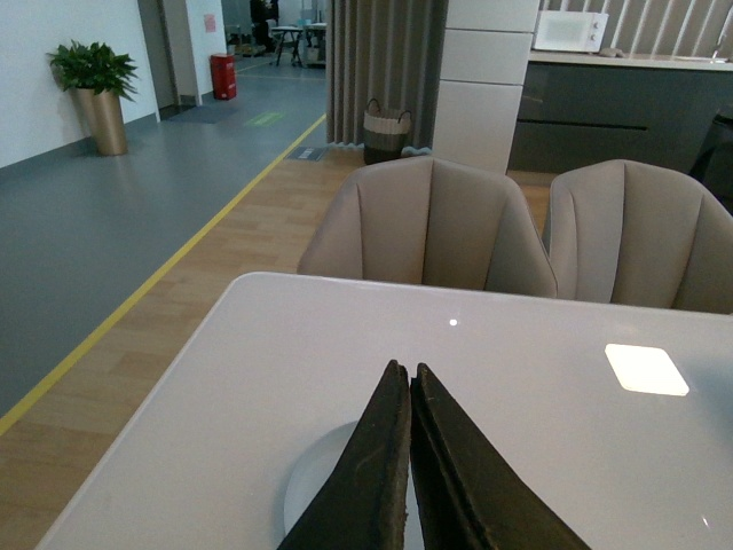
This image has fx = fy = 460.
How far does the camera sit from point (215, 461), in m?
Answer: 0.487 m.
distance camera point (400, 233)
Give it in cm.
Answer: 87.9 cm.
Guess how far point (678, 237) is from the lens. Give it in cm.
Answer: 91.1 cm.
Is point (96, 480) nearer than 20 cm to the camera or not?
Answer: Nope.
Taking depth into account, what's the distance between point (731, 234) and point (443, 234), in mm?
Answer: 556 mm.
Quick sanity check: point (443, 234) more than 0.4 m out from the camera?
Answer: Yep.
